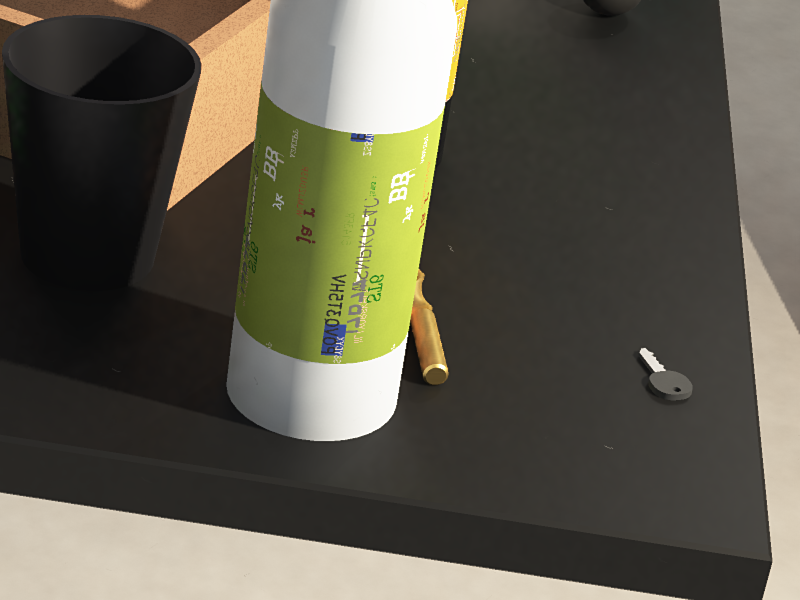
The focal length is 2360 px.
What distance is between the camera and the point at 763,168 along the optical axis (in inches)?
123.95

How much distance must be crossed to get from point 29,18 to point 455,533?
13.93 inches

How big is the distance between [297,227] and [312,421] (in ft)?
0.31

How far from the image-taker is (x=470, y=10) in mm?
1421

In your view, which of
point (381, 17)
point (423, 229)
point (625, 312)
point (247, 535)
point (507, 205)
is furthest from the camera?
point (247, 535)

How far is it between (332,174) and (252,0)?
28.7 cm

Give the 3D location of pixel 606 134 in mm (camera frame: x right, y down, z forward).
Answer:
(114, -91, 1304)

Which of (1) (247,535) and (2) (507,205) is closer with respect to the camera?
(2) (507,205)

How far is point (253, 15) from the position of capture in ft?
3.93

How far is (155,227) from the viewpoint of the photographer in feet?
3.59

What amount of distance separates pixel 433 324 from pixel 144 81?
0.586 feet

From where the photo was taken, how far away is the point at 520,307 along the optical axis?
1134mm

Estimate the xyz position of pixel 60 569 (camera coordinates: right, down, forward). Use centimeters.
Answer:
(-32.2, 25.5, 223.6)

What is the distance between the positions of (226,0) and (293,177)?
445 mm

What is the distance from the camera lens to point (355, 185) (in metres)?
0.95

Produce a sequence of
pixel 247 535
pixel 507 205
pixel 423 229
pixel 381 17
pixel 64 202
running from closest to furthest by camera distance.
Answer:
1. pixel 381 17
2. pixel 423 229
3. pixel 64 202
4. pixel 507 205
5. pixel 247 535

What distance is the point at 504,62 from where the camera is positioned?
53.76 inches

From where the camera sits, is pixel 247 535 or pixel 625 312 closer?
pixel 625 312

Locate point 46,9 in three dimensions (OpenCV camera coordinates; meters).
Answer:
(-0.200, -0.164, 1.337)

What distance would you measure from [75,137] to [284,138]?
5.19 inches

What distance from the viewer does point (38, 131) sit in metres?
1.05

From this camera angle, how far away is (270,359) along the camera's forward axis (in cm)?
100.2

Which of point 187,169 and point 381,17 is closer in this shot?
point 381,17
